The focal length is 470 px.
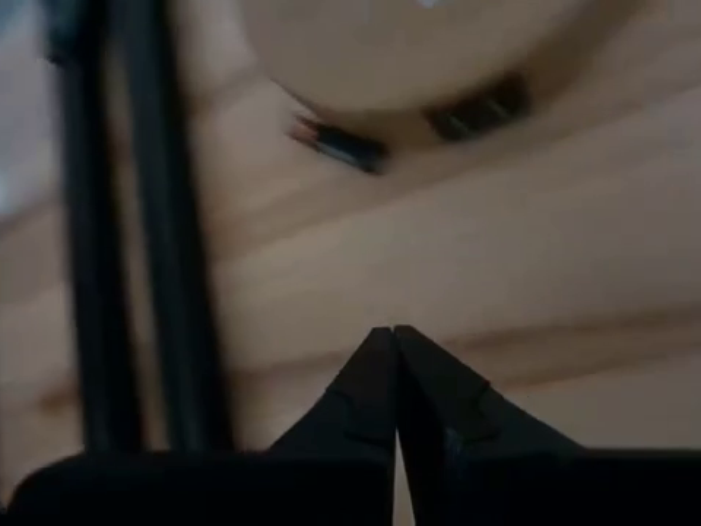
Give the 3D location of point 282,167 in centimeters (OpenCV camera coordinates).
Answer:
(-2.8, -4.0, 19.7)

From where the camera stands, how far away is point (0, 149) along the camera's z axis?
31.4 centimetres

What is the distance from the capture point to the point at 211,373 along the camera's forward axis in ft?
0.637

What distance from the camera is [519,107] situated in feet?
0.481

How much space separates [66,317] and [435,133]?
8.79 inches

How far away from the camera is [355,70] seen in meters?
0.147

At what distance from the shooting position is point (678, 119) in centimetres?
13.3

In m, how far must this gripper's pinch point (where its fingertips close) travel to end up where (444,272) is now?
0.058

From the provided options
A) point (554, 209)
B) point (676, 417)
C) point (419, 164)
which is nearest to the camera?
point (676, 417)

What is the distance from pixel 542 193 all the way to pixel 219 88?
0.153 m

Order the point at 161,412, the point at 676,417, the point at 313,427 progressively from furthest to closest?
the point at 161,412, the point at 676,417, the point at 313,427

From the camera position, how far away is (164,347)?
0.643 ft

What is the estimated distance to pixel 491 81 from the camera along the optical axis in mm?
128

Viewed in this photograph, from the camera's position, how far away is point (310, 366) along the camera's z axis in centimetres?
18.0

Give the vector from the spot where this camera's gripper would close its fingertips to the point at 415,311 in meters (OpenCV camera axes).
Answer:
(0.014, -0.003, 0.054)

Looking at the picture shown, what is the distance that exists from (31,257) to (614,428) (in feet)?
1.014

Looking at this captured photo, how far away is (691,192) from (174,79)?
0.215m

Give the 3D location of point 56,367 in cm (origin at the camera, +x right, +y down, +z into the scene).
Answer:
(-16.2, 5.8, 25.5)

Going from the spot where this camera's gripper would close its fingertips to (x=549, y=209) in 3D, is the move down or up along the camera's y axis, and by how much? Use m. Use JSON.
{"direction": "up", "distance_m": 0.036}

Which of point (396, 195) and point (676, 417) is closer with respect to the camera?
point (676, 417)

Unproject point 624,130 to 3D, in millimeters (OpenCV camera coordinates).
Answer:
(80, -39, 139)

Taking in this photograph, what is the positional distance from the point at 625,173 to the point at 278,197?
125mm

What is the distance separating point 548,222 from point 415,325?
54 millimetres

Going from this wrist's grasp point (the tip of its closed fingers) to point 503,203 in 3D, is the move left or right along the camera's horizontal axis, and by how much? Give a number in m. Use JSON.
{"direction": "right", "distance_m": 0.041}

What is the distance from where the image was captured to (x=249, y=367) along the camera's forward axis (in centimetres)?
19.4

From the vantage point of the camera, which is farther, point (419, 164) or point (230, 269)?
point (230, 269)

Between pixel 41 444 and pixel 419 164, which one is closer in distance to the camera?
pixel 419 164
